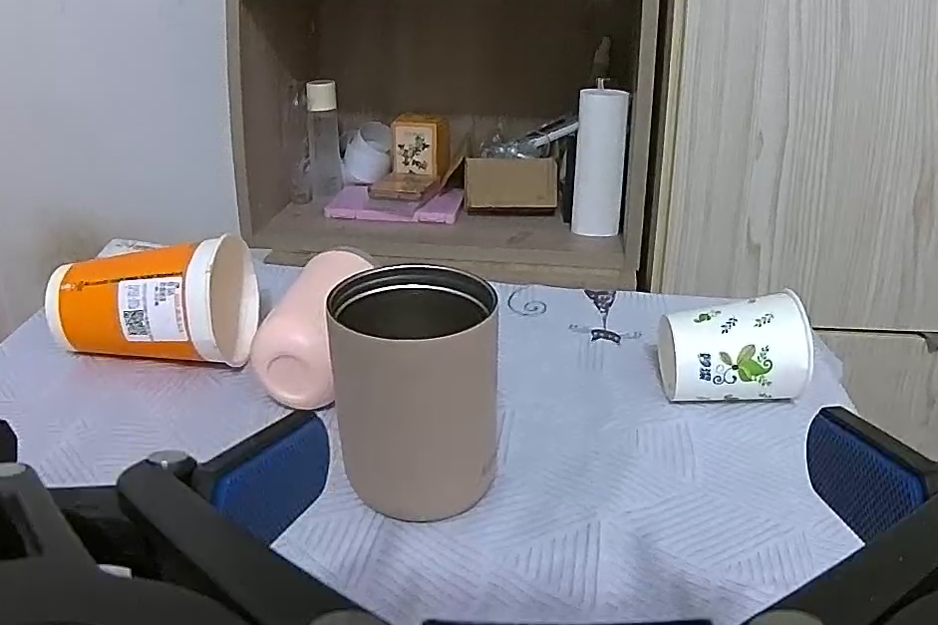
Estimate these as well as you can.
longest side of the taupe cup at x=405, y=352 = 12 centimetres.
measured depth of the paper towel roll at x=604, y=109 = 87 centimetres.
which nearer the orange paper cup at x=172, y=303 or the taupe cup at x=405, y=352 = The taupe cup.
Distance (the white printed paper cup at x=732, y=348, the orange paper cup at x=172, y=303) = 33 centimetres.
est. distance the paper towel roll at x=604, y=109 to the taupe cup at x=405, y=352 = 63 centimetres.
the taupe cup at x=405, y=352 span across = 7 centimetres.
